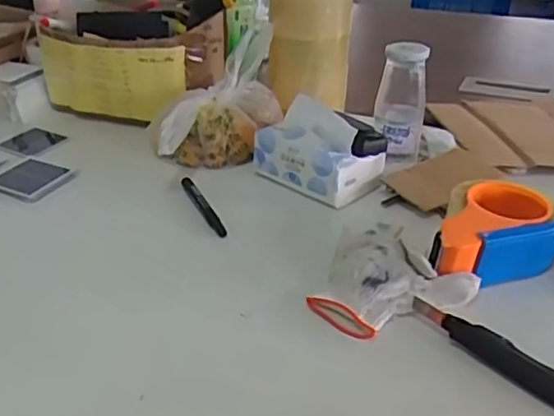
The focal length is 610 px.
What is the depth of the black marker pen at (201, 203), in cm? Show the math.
Edges: (182, 178), (225, 236)
Physical size parallel to the image plane: about 8.8 cm
Apparent size = sqrt((225 - 182)^2 + (236 - 178)^2) = 72 px
Depth = focal length * physical size / apparent size = 610 * 8.8 / 72 = 74.6 cm
